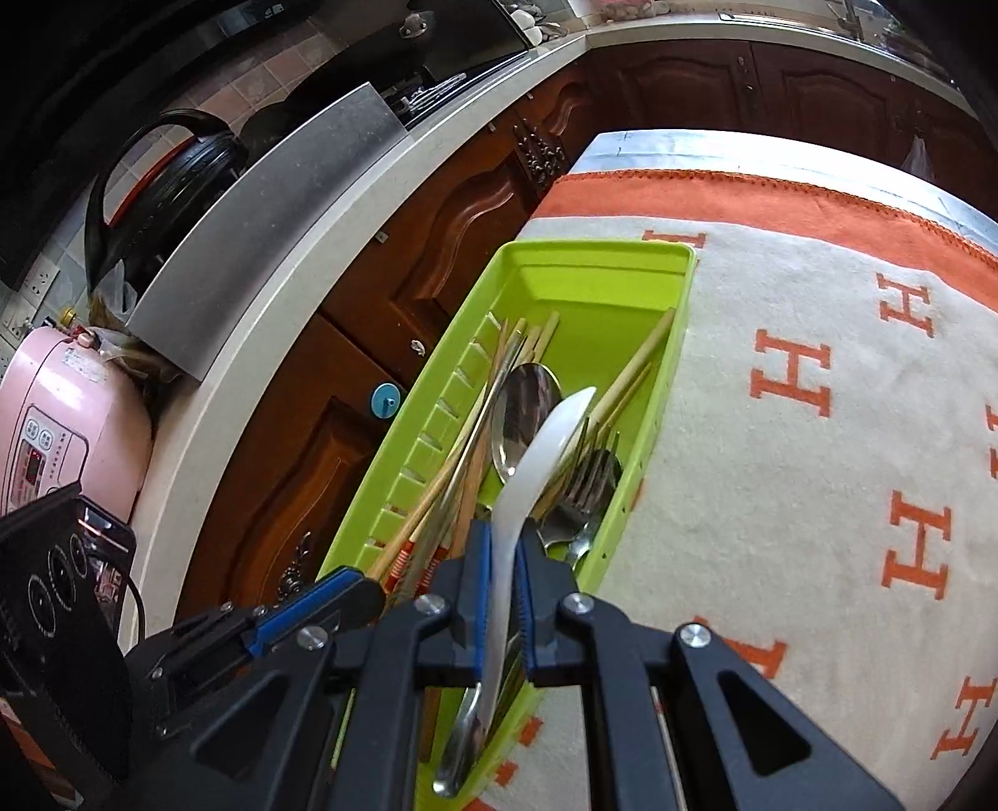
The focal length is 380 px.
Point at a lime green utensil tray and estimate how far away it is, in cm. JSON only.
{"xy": [611, 288], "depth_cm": 20.6}
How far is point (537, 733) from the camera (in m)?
0.129
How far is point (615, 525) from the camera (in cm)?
12.9
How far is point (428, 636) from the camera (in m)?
0.073
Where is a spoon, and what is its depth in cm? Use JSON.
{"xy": [531, 392], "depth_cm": 18.0}
